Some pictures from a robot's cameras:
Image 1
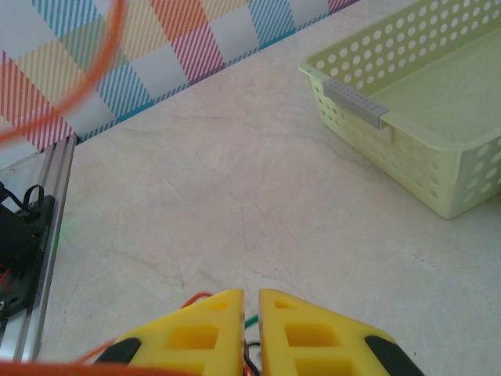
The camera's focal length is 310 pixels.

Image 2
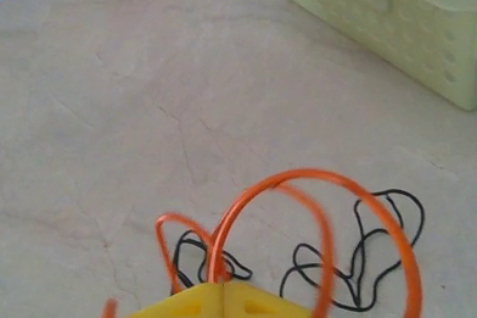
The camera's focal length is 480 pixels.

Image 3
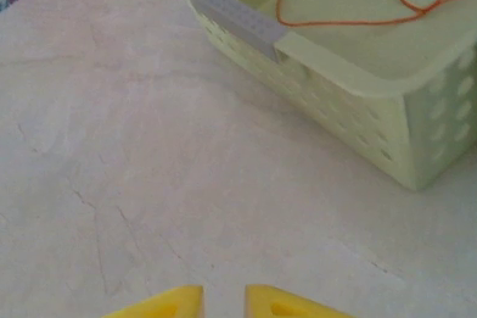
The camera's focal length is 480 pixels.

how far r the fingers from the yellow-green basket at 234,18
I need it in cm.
16.0 cm away.
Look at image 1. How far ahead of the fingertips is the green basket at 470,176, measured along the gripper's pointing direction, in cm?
Something like 12.0 cm.
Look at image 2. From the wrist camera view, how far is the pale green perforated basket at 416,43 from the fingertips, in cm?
About 22.8 cm.
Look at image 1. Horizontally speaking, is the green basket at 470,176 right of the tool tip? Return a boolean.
true
